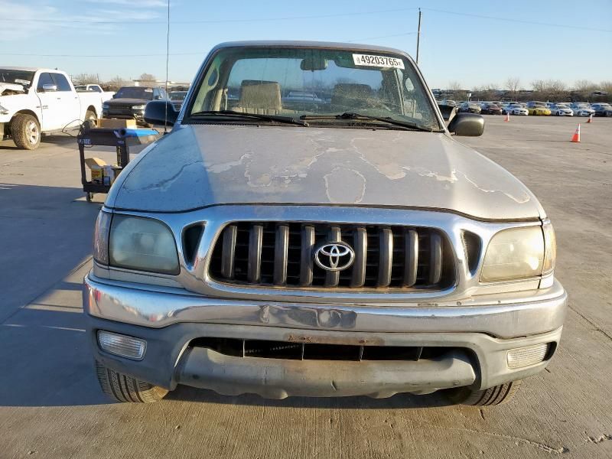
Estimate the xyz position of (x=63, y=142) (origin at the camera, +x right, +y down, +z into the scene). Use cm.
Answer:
(-688, -247, 1416)

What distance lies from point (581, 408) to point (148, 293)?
2283mm

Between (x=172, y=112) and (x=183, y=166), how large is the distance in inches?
61.1

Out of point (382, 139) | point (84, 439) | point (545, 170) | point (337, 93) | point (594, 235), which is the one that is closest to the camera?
point (84, 439)

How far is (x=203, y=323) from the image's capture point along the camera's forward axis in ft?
6.19

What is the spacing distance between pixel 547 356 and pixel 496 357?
0.33 m

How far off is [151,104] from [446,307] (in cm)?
274

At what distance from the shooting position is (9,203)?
6.61m

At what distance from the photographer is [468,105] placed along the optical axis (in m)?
54.2

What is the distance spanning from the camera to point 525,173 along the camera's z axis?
10883 mm

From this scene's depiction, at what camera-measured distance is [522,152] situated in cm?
1539

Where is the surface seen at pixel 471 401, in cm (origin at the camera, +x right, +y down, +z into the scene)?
(81, 84, 244)

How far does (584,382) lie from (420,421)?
1.11 meters

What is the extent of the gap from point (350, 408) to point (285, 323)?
3.06ft

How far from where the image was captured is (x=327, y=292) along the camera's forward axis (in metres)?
1.93

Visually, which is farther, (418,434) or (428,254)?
(418,434)

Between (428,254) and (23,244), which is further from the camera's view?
(23,244)

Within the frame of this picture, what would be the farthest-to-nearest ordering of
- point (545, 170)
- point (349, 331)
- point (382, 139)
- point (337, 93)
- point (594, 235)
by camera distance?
1. point (545, 170)
2. point (594, 235)
3. point (337, 93)
4. point (382, 139)
5. point (349, 331)

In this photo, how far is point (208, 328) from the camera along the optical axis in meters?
1.88

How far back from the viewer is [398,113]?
3.40 m

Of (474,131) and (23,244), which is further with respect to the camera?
(23,244)

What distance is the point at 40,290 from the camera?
3.87 m

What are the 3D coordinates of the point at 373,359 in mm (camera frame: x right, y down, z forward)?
(275, 529, 2021)
